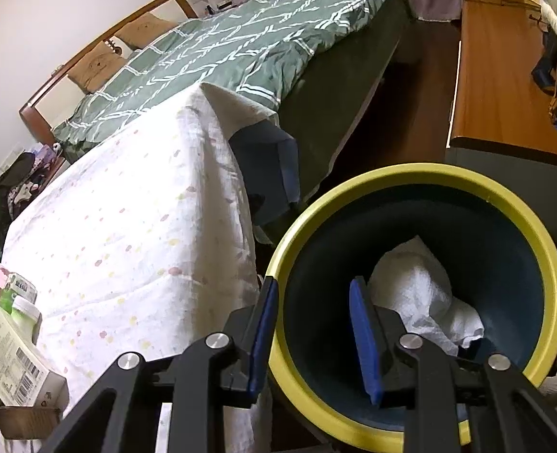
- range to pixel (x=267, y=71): 0.754 meters
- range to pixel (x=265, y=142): 0.485 meters
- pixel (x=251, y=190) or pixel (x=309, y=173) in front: pixel (x=251, y=190)
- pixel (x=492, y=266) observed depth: 0.227 meters
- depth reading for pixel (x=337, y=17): 0.908 meters
